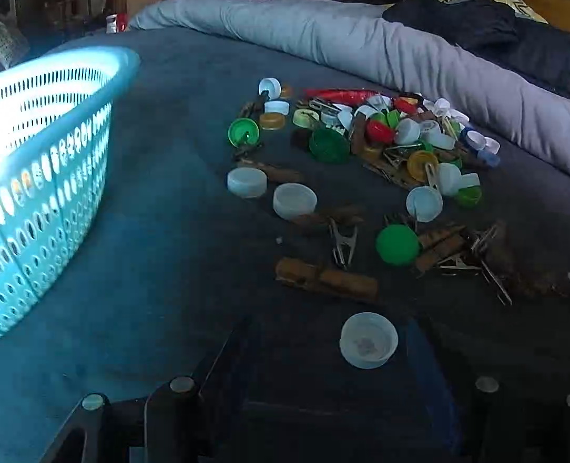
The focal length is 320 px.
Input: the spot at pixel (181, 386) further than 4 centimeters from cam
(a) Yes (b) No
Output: a
